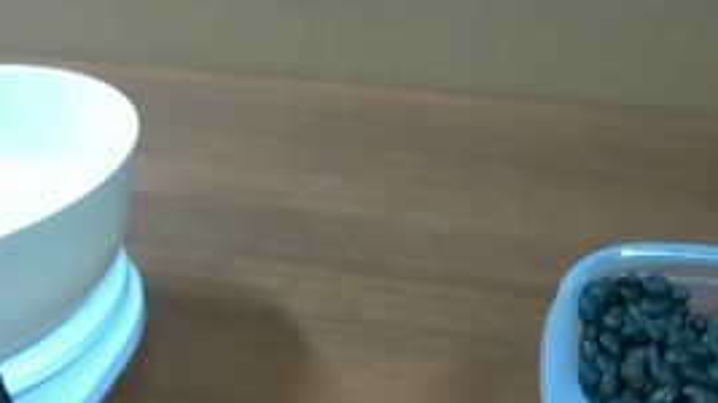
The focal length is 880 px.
**Is it the point at (431, 12) or the point at (428, 235) that's farther from the camera?**
the point at (431, 12)

**Find out if the point at (143, 218) is farther than 0.62 m from the camera
Return a boolean.**
false

**In terms of distance to the camera, which is greater: the point at (205, 291) or the point at (143, 398)?**
the point at (205, 291)

**what depth is the point at (278, 146) at**
0.567 m

**How far back from the lens is the point at (496, 116)?**
0.599 m

**The point at (143, 398) to the point at (496, 116), how far?**
0.321 m

